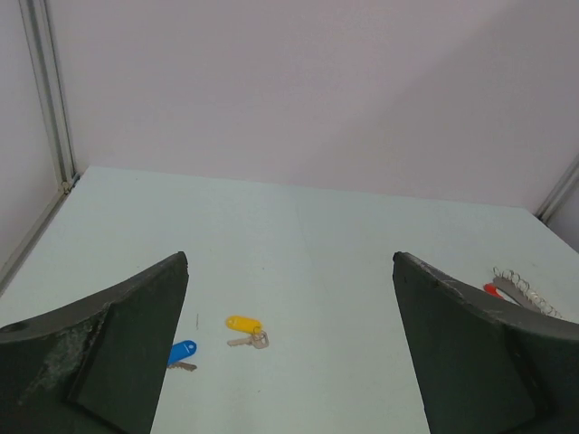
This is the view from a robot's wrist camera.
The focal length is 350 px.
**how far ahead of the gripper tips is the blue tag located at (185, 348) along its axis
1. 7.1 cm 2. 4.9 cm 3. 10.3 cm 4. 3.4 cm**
1

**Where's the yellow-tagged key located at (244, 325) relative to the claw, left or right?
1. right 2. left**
2

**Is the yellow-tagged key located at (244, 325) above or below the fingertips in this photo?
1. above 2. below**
2

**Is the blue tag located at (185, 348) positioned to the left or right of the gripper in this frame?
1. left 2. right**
1

